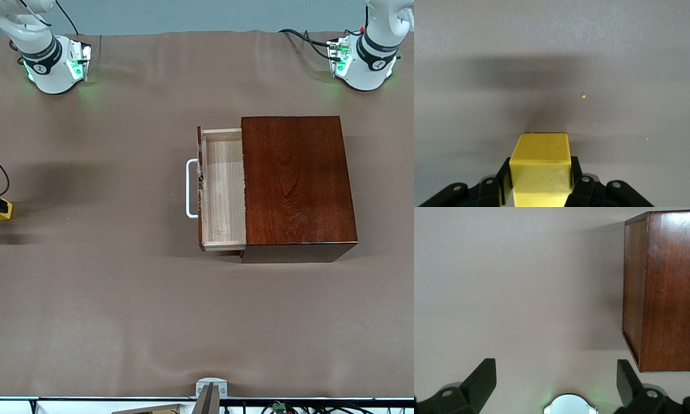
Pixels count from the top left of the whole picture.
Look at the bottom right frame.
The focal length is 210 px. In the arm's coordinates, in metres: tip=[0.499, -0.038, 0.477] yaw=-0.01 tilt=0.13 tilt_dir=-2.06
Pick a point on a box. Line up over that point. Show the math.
Box: at (684, 290)
Spot straight below the gripper: (575, 280)
Gap right in the image ≈ 0.226 m
Gap up in the image ≈ 0.009 m, after correcting for the viewing angle (in raw pixels, the point is below the landing spot)
Image right, in the arm's axes = (cos(yaw), sin(yaw)) = (cos(-0.01), sin(-0.01)) = (1.000, -0.010)
Image up, in the arm's axes = (-sin(yaw), cos(yaw)) = (0.010, 1.000)
Move = gap right × image right + gap up × image up = 0.226 × (1.000, -0.010) + 0.009 × (0.010, 1.000) = (0.226, 0.007) m
Target = tip + move = (0.499, -0.038) + (0.226, 0.007) = (0.725, -0.031) m
Distance to move = √(0.226² + 0.007²) = 0.226 m
Lined up before moving (within 0.02 m)? 0.226 ≥ 0.02, so no
